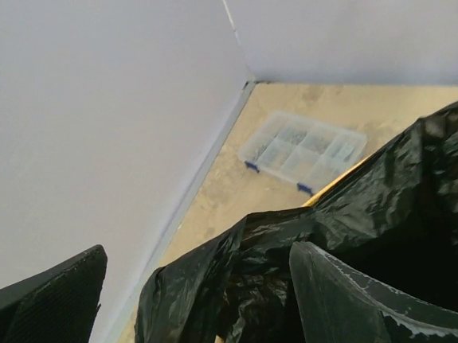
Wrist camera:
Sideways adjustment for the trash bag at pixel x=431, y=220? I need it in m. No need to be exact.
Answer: right by 0.14 meters
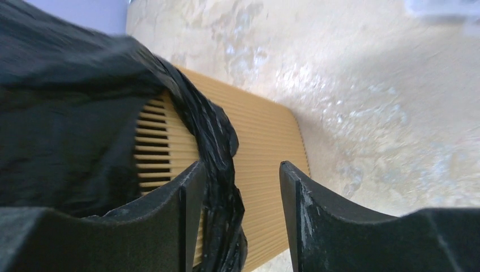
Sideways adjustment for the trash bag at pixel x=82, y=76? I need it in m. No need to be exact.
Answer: left by 0.08 meters
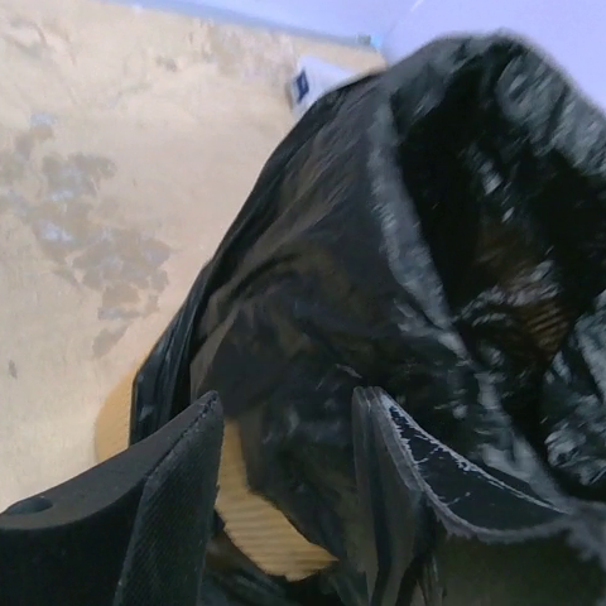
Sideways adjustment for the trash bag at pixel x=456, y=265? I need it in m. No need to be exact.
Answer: right by 0.09 meters
